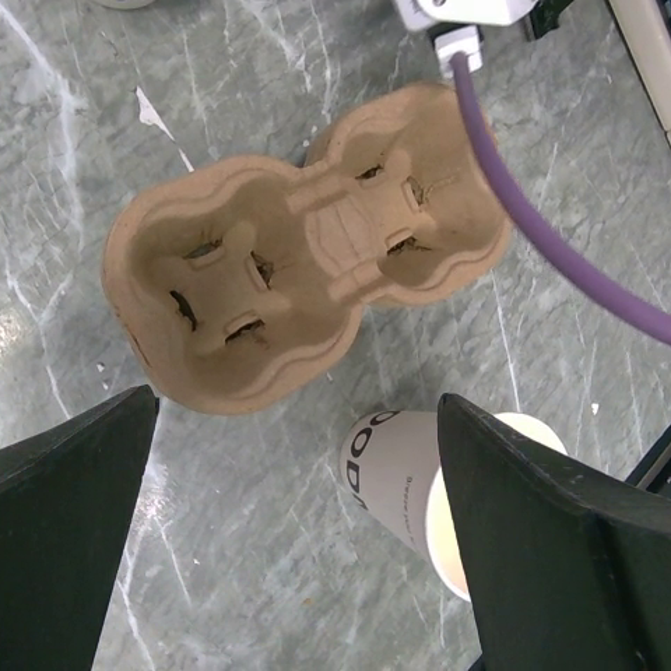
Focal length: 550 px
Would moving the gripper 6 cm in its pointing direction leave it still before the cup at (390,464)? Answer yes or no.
no

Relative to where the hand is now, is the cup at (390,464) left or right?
right

